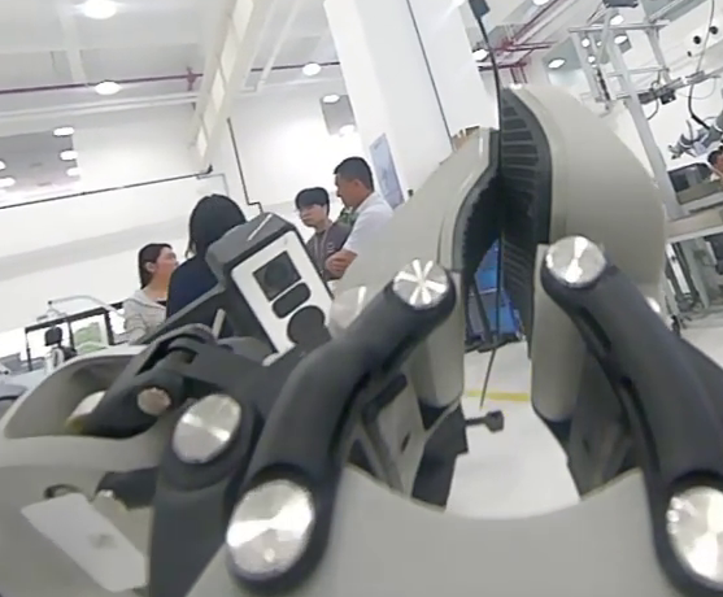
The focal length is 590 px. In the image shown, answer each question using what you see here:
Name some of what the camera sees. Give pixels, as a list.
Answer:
- zip tie [500,85]

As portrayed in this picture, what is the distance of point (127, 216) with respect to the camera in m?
6.927

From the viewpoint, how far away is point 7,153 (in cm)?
672.0

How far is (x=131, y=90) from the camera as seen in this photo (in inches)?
256.66

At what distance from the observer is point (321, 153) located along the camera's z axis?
6.556 metres

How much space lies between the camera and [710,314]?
3770 millimetres

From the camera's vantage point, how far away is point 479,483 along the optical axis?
9.318 feet

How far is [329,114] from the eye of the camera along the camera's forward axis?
6513mm
